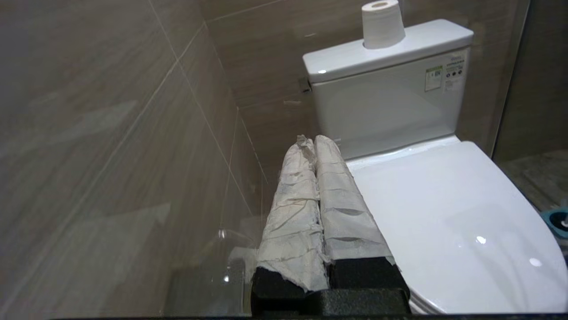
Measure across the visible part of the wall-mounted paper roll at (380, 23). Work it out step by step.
Real size ≈ 9.7 cm
Opposite edges: (363, 27), (401, 20)
Size in pixels = √((401 - 363)² + (27 - 20)²) = 39 px
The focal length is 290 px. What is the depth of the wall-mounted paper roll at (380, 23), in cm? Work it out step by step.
Depth = focal length · real size / size in pixels = 290 · 9.7 / 39 = 72.1 cm
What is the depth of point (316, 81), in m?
0.74
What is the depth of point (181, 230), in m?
0.47
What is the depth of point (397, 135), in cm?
86.9
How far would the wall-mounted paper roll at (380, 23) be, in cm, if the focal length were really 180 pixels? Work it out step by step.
Depth = focal length · real size / size in pixels = 180 · 9.7 / 39 = 44.8 cm
